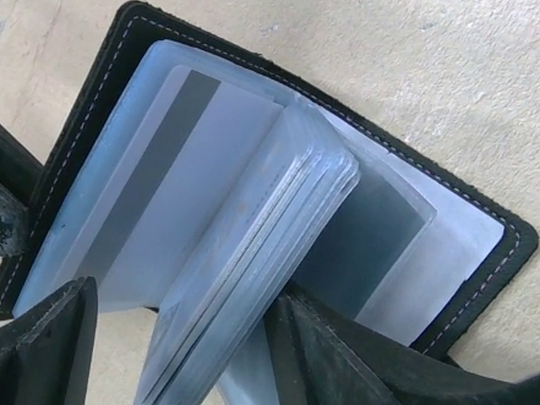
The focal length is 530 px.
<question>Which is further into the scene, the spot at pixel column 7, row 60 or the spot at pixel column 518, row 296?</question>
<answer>The spot at pixel column 7, row 60</answer>
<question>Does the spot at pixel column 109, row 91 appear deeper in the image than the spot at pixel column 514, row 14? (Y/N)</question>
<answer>N</answer>
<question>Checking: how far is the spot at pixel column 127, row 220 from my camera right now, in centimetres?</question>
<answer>14.1 centimetres</answer>
